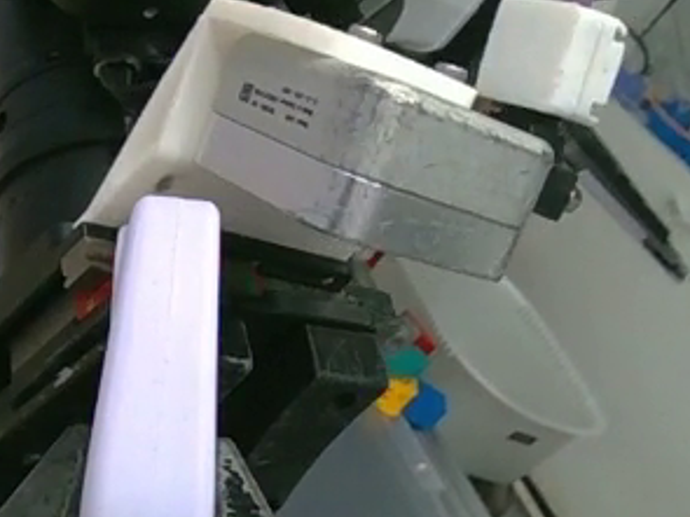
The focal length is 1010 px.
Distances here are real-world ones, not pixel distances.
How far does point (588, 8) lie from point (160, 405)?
0.10m

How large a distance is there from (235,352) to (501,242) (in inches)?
2.36

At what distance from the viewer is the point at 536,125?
16.6 centimetres

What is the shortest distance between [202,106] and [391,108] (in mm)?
36

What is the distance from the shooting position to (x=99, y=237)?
0.583 ft

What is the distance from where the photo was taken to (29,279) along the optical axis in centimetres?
18.7

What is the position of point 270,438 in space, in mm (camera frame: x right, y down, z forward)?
(-16, 36, 201)

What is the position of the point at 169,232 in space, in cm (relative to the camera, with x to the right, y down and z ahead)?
(-2.2, -0.3, 12.6)

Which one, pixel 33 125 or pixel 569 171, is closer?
pixel 569 171

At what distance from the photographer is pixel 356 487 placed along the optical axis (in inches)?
35.70

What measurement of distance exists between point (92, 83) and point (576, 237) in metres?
2.82

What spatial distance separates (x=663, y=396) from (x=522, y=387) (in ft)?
4.67

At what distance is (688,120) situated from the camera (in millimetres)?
2961

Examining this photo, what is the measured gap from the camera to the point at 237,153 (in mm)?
153

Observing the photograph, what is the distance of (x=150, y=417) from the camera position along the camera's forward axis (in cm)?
10.3

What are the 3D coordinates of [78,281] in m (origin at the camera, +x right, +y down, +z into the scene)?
(-0.049, 0.004, 0.180)

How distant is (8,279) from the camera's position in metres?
0.19

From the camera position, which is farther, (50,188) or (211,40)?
(50,188)

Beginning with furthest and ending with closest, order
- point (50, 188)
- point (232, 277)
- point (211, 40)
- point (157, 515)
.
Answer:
1. point (50, 188)
2. point (232, 277)
3. point (211, 40)
4. point (157, 515)

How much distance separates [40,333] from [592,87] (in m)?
0.11

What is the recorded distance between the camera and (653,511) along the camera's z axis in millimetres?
2616

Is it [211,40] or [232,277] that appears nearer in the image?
[211,40]

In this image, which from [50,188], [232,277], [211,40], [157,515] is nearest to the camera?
[157,515]
